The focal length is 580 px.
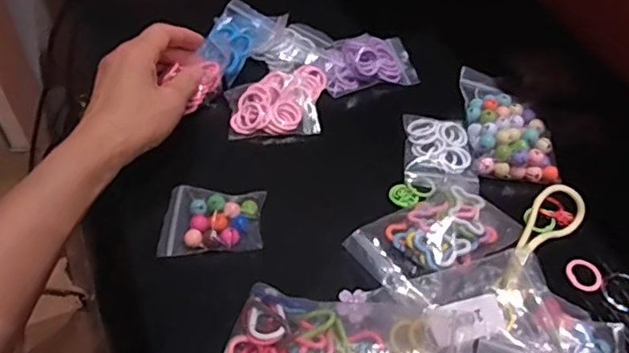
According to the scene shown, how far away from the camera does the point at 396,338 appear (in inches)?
15.18

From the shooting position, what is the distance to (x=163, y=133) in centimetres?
44.4

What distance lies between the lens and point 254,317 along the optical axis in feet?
1.238

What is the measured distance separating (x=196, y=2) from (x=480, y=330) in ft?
1.534

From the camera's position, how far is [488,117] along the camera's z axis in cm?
49.5

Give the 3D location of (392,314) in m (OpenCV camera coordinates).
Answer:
(0.053, 0.093, 0.394)

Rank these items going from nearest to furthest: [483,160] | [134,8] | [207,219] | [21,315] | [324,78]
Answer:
[21,315], [207,219], [483,160], [324,78], [134,8]

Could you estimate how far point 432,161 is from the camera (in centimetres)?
48.3

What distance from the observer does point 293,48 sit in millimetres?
545

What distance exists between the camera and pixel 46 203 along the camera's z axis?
37.2 centimetres

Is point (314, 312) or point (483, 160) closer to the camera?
point (314, 312)

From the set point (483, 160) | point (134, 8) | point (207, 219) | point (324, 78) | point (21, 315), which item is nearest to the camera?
point (21, 315)

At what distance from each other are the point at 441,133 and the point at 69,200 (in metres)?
0.300

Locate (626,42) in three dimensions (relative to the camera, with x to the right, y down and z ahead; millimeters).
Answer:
(309, -132, 576)

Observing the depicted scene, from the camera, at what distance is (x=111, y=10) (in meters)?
0.621

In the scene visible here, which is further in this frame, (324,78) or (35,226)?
(324,78)

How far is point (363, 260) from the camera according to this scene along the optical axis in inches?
16.60

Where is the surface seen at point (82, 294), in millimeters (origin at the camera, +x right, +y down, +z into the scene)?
(-262, 133, 656)

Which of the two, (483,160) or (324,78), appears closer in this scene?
(483,160)

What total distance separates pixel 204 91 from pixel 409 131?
0.182 meters

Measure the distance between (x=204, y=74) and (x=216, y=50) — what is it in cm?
3.6

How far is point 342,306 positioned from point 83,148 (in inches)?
8.28

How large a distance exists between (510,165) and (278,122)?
0.196m
